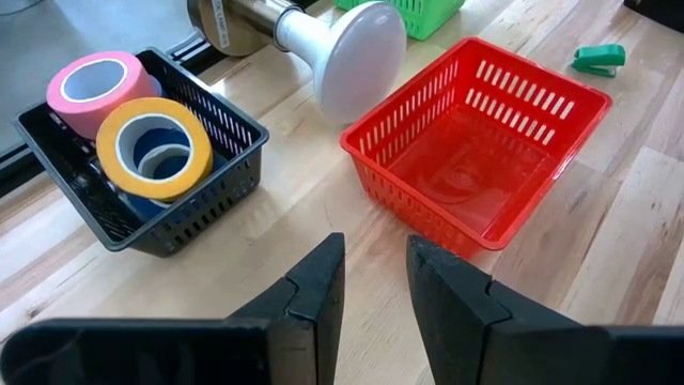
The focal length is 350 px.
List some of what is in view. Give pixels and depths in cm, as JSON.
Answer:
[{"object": "red basket", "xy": [481, 160], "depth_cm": 27.7}, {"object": "black basket", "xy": [204, 203], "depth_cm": 22.2}]

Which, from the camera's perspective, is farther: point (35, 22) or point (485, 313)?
point (35, 22)

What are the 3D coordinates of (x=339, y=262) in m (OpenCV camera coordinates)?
(-0.001, 0.017, 0.086)

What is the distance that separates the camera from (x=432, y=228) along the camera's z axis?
21.9 cm

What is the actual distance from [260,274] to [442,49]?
29.5 cm

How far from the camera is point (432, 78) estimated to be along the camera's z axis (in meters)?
0.262

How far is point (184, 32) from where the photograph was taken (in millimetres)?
343

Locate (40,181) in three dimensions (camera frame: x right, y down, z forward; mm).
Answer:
(-249, -11, 280)

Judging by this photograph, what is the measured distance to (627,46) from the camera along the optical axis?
36.2 cm

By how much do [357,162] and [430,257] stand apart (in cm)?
14.0

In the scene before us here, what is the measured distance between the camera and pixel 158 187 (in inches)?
8.15

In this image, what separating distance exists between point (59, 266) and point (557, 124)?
0.375m

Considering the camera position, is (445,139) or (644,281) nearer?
(644,281)

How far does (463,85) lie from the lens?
0.296m

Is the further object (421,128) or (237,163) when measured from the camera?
(421,128)

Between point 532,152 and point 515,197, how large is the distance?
0.163ft

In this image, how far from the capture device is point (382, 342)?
20.3 cm

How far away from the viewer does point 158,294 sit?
0.733 ft
